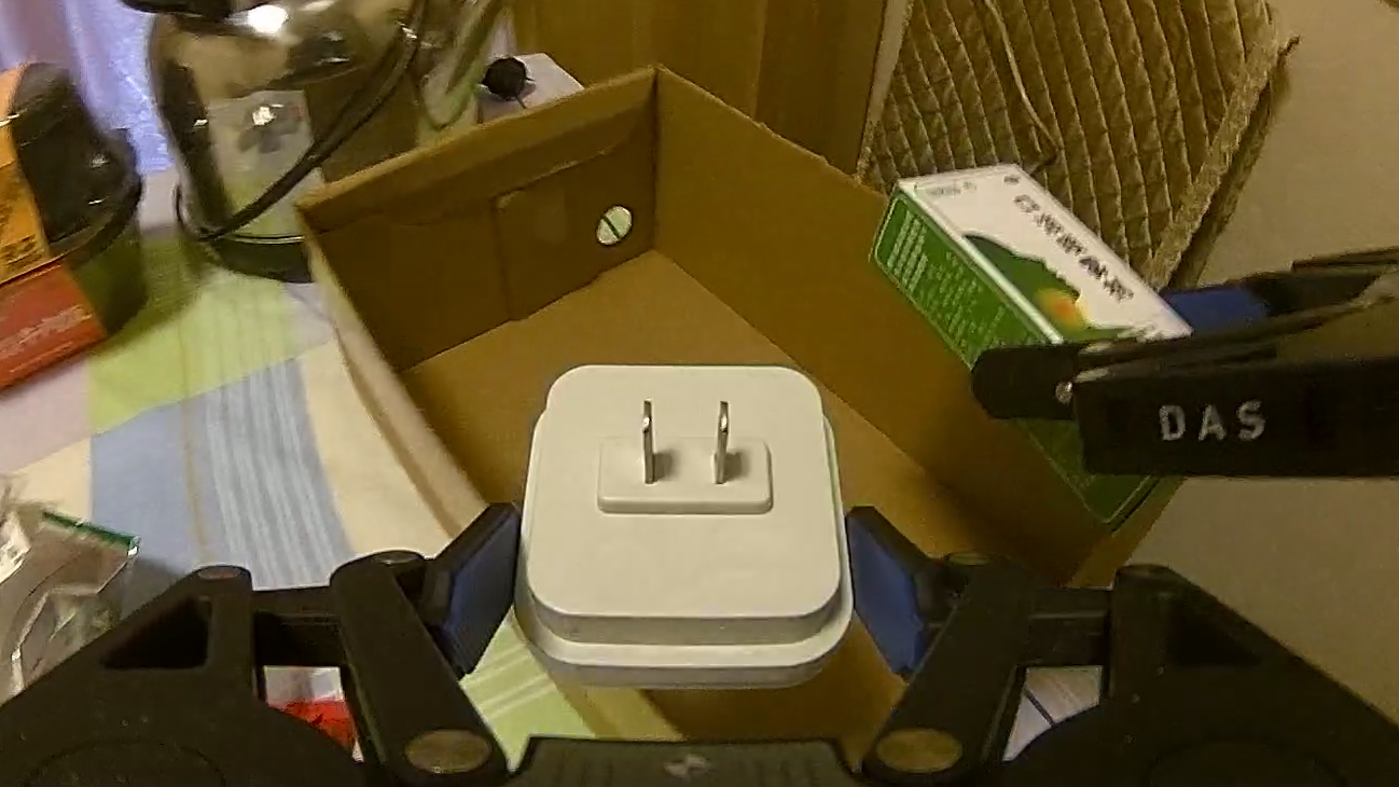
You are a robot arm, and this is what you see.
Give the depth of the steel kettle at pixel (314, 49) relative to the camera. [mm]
About 402 mm.
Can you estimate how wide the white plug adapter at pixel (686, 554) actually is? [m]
I'd put it at 0.055 m.
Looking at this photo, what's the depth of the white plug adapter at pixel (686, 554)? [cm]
The camera is 13.0 cm from the white plug adapter at pixel (686, 554).
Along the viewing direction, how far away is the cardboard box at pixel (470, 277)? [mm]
Somewhere near 416 mm.
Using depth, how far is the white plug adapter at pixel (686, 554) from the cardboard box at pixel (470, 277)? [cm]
Looks like 31.5 cm.
